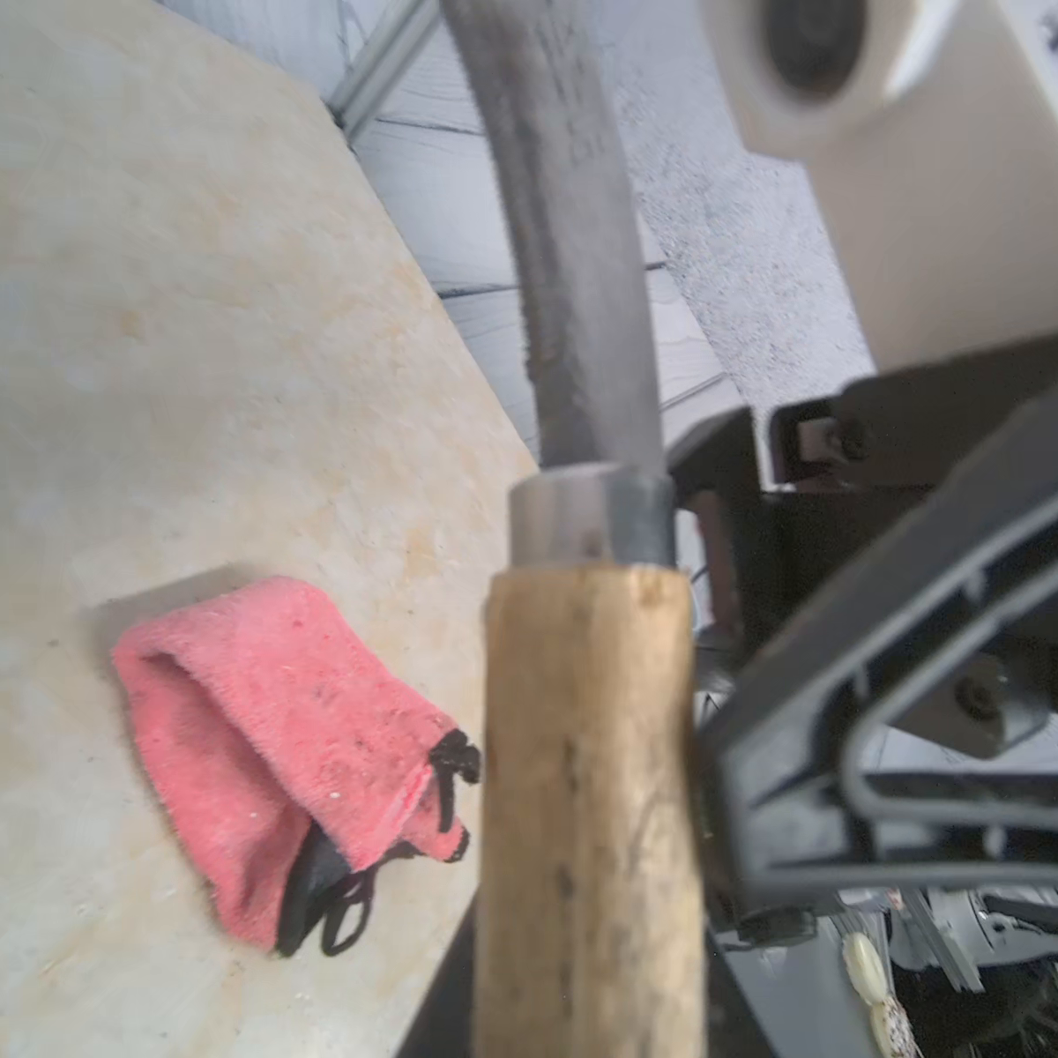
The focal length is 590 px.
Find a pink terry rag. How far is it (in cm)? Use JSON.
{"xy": [283, 733], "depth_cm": 23.9}
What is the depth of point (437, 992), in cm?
6.8
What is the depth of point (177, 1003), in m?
0.217
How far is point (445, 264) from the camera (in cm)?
67.1
